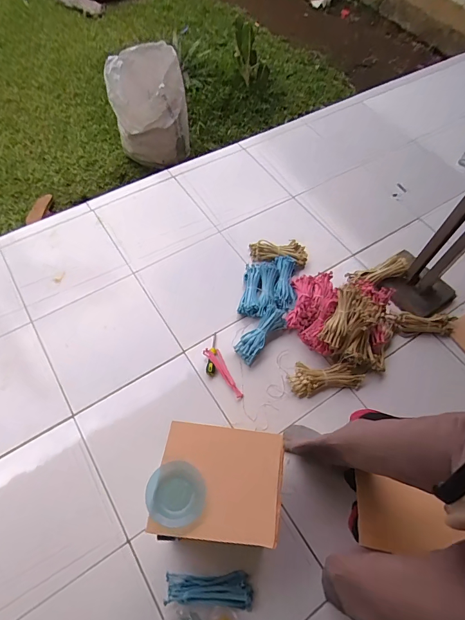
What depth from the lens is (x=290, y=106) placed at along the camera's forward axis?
89.16 inches

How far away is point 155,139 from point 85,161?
1.723ft

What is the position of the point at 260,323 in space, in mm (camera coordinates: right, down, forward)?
(94, 45, 1227)

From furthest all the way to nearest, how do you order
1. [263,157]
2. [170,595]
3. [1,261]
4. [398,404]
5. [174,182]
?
[263,157] > [174,182] > [1,261] > [398,404] > [170,595]

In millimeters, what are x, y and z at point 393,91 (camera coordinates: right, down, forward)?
(821, -1114, 1866)

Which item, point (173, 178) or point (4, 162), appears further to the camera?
point (4, 162)

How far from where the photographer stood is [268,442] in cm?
86.2

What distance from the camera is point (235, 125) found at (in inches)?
82.90

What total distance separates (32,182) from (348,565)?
205.8 cm

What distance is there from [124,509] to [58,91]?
233.3 cm

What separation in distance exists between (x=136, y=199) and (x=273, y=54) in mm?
1668

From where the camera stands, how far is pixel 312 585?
906mm

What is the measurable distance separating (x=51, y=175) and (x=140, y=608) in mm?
1907

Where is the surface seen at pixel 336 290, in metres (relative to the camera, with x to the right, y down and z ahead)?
(0.327, -0.061, 1.142)

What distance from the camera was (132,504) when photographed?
3.304ft

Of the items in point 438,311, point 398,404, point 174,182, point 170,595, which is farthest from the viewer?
point 174,182

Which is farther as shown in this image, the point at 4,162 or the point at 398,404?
the point at 4,162

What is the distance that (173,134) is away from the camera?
1.71 metres

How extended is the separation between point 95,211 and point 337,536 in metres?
1.39

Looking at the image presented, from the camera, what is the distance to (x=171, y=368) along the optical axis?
1180 mm

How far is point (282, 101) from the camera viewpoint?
2.21 m

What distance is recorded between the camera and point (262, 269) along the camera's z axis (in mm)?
1295

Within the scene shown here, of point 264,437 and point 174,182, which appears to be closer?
point 264,437
